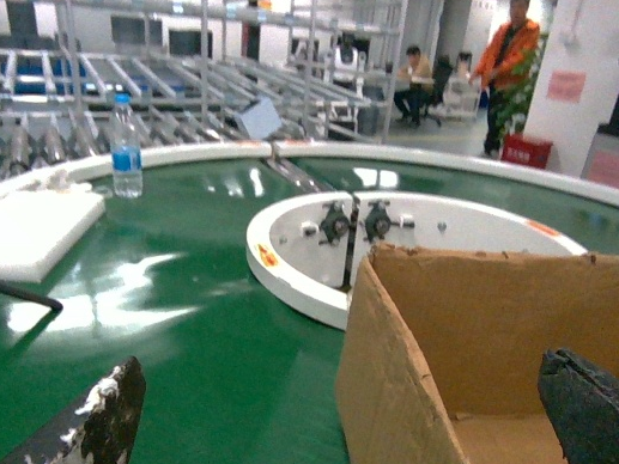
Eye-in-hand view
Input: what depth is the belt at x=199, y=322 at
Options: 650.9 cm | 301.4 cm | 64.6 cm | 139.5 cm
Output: 64.6 cm
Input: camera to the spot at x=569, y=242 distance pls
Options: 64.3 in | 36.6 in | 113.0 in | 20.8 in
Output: 36.6 in
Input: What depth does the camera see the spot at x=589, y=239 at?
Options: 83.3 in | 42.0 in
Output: 42.0 in
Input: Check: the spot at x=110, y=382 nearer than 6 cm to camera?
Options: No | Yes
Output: No
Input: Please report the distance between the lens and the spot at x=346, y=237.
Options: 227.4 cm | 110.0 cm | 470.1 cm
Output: 110.0 cm
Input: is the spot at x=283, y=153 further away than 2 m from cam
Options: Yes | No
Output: No
